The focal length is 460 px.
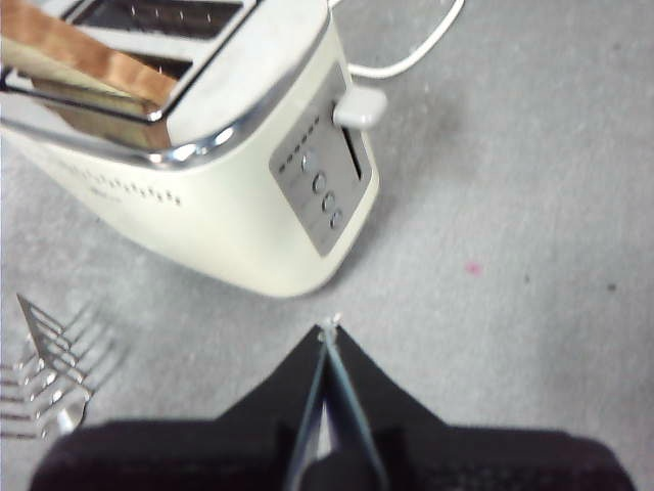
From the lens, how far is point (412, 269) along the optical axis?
361mm

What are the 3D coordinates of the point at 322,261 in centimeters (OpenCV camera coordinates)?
(-0.9, 1.3, 33.3)

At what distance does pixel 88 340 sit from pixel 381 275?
0.876 feet

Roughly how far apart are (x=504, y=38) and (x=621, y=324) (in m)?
0.303

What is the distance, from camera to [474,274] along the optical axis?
345 mm

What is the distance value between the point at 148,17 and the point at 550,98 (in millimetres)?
331

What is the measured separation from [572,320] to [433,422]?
0.271 meters

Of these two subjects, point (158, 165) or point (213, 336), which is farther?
point (213, 336)

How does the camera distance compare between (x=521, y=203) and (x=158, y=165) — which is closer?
(x=158, y=165)

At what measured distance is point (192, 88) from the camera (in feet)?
0.799

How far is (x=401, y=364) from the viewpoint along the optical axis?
32.7cm

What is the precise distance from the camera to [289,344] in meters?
0.358

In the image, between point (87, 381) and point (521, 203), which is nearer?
point (521, 203)

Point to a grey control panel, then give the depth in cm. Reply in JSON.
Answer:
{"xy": [322, 195], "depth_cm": 30.0}

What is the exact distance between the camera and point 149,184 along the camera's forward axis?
25.1 centimetres

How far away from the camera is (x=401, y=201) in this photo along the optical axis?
0.396 m

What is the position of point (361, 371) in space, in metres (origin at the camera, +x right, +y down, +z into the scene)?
(0.006, 0.028, 0.099)

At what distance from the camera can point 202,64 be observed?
252 millimetres
